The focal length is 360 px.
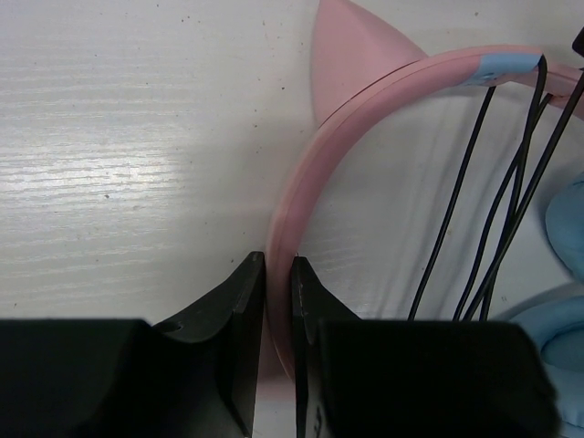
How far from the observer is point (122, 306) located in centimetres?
14.5

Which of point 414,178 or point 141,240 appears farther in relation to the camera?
point 414,178

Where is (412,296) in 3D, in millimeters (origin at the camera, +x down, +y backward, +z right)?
(36, -174, 59)

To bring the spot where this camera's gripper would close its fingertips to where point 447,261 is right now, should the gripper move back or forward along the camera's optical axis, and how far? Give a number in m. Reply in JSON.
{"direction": "forward", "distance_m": 0.026}

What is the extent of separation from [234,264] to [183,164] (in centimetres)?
4.6

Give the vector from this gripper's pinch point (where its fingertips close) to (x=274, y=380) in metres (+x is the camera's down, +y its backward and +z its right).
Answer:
(0.055, -0.012, -0.002)

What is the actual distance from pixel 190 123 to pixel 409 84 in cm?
8.3

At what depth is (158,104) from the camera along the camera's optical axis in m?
0.139

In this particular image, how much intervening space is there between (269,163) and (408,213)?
0.227ft

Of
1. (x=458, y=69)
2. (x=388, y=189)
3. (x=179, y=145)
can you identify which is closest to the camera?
(x=458, y=69)

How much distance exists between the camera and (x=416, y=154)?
6.51 inches

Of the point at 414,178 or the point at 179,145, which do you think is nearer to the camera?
the point at 179,145

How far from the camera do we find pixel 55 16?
0.128 metres

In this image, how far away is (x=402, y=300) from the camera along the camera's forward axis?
17.3 centimetres

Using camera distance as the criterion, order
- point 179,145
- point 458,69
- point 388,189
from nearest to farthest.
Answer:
point 458,69
point 179,145
point 388,189

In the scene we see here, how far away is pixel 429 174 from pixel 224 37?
0.108m

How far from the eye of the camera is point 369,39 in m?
0.133

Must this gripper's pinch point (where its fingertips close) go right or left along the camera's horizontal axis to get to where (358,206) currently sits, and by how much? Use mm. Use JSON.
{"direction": "right", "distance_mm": 36}

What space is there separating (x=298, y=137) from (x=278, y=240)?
0.175 feet

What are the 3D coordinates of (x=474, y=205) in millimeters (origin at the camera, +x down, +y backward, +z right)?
(-8, -175, 89)

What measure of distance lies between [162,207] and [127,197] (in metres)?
0.014

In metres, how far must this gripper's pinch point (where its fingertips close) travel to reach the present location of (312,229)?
0.022

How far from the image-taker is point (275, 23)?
14.5 centimetres

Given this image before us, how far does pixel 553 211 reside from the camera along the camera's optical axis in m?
0.175

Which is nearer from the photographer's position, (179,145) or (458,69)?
(458,69)

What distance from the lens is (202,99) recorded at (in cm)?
14.2

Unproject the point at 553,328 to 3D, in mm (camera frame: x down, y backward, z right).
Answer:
(50, -167, 123)
